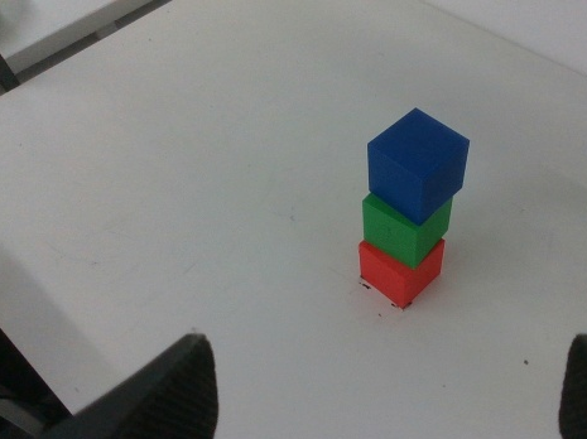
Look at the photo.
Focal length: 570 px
How far does the hand need to go straight ahead to be even with the green cube at pixel (404,239)? Don't use digits.
twenty-eight centimetres
Is my end effector aligned on the blue cube at pixel (418,150) inside 2 centimetres?
no
What's the along-axis gap between the gripper tips and the blue cube at pixel (418,150)? Don't use digits.
twenty-six centimetres
In order to align with the green cube at pixel (404,239), should the arm translate left or right?
right
